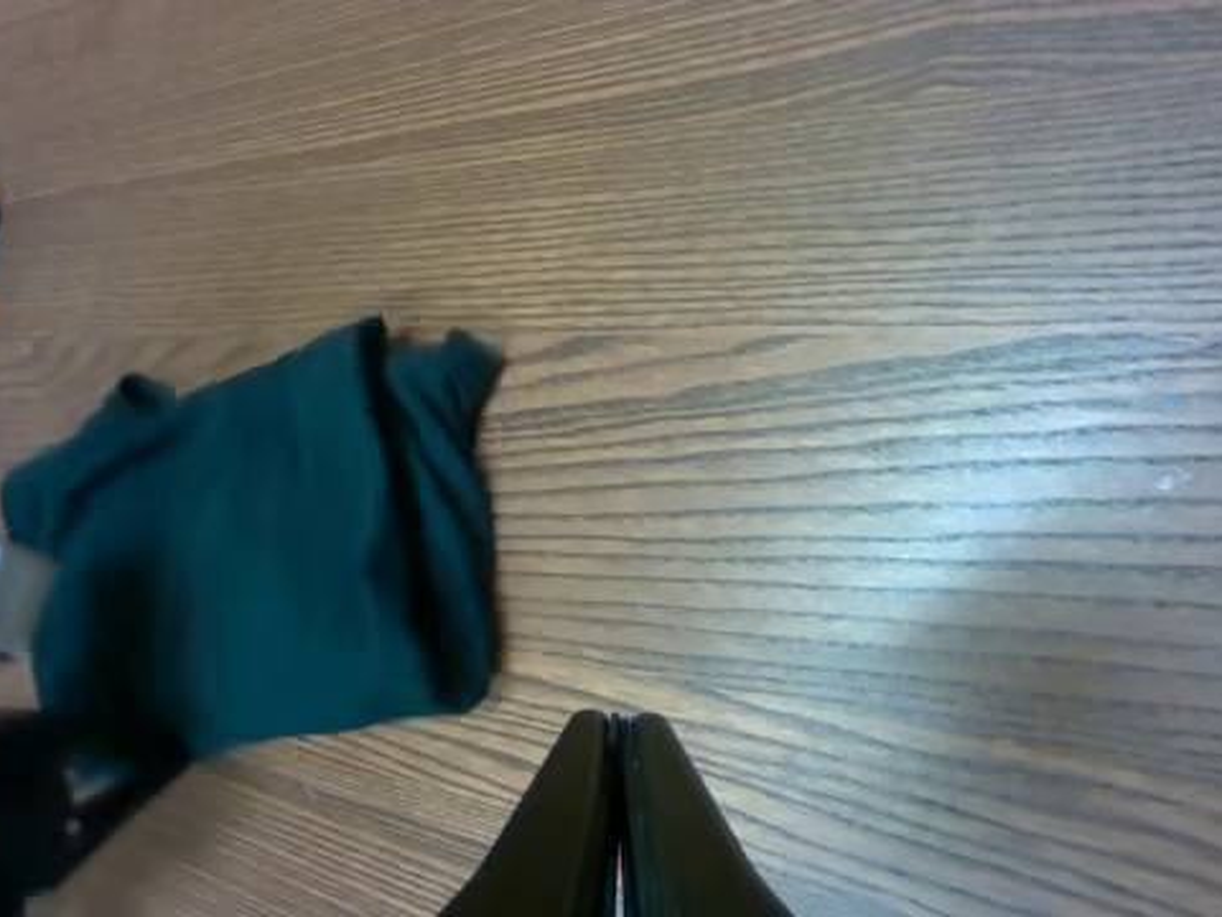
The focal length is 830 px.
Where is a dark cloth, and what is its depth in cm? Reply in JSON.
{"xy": [258, 518], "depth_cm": 35.8}
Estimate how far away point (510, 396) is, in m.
0.32
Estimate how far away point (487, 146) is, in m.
0.34
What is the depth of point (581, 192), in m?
0.32
